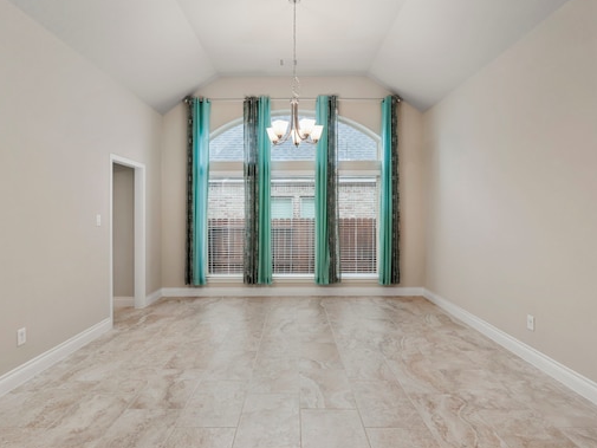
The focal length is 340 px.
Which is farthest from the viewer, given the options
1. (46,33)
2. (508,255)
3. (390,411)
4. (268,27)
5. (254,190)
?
(254,190)

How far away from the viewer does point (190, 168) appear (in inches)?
208

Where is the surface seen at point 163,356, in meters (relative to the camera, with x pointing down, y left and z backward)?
(1.22, 1.25, -3.12)

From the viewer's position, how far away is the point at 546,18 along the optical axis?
2.74 meters

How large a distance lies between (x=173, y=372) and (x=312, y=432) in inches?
53.4

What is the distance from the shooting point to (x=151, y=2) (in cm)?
318

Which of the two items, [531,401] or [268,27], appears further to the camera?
[268,27]

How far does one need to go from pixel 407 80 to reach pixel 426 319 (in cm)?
328

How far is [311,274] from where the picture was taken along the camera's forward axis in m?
5.55

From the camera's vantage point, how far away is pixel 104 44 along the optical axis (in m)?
3.25

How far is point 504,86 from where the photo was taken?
3348 millimetres

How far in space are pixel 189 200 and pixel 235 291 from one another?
5.35ft

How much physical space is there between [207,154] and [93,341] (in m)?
3.03

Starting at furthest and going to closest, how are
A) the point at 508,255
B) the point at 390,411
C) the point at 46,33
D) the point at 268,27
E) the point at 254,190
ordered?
the point at 254,190
the point at 268,27
the point at 508,255
the point at 46,33
the point at 390,411

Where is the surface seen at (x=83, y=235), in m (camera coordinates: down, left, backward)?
(0.12, 2.18, -3.35)

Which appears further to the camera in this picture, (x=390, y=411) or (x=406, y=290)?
(x=406, y=290)

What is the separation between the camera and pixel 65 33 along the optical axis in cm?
288

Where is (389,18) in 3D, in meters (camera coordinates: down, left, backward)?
(-2.34, -1.03, -3.79)

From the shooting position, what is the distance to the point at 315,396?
7.92 ft

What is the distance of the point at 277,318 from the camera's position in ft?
14.0

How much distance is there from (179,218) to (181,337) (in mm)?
2288

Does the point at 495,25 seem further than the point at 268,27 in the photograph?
No

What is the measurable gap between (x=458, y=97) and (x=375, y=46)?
49.8 inches
